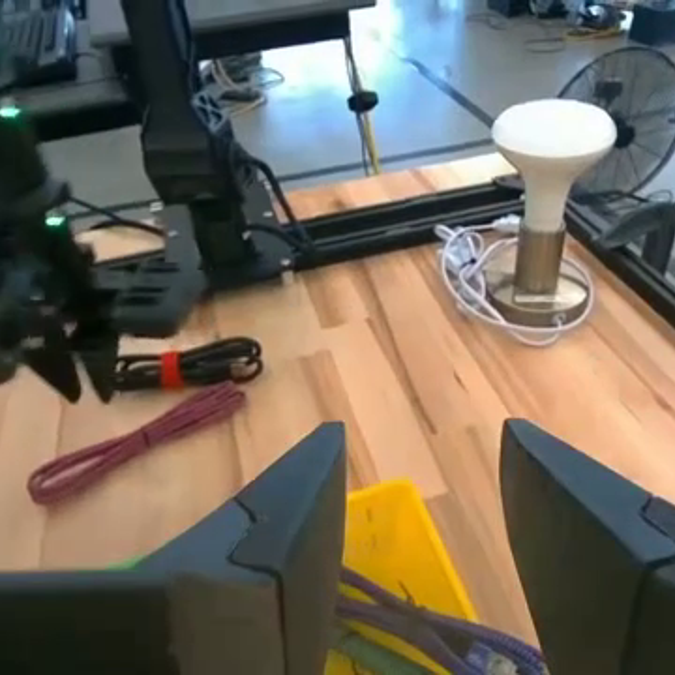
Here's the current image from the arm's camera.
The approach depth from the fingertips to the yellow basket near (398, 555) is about 20.3 cm.
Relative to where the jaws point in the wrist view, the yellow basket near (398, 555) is 19.4 cm down.
